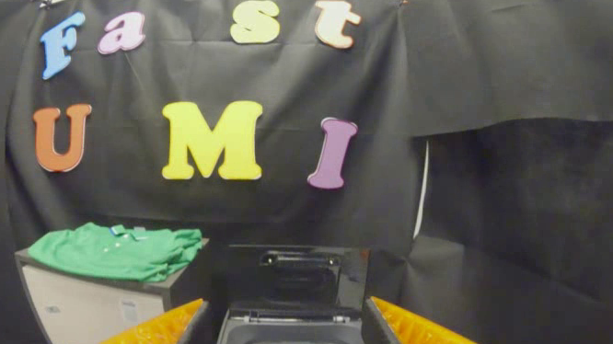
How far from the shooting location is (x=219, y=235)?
104.2 cm

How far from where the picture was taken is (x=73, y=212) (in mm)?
920

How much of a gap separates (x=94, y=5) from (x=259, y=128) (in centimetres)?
109.8

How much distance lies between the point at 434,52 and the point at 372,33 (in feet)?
1.00

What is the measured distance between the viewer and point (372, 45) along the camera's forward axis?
110.0cm

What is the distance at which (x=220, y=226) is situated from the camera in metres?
1.04

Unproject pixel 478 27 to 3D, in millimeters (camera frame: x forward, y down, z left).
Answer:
(698, -529, -540)

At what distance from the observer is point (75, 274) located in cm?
37.1

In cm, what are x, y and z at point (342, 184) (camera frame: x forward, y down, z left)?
(111.5, 5.3, -13.7)

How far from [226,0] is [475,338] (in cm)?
167.8

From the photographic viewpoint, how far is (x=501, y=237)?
69.9 cm

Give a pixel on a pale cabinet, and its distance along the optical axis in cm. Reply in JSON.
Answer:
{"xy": [92, 310], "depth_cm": 37.4}

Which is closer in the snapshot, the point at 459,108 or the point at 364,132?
the point at 459,108

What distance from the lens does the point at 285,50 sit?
1.05 meters

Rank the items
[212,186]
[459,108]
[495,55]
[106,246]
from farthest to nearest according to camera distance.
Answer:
[212,186] → [459,108] → [495,55] → [106,246]

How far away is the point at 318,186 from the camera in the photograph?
109.5 cm

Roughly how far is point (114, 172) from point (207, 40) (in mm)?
681

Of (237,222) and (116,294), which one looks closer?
(116,294)
